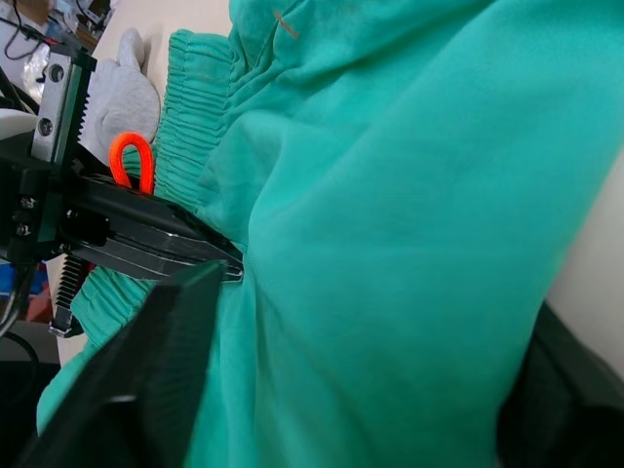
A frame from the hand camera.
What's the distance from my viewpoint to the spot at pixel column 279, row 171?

4 in

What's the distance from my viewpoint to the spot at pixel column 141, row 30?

14 in

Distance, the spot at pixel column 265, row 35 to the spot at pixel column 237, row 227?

3 in

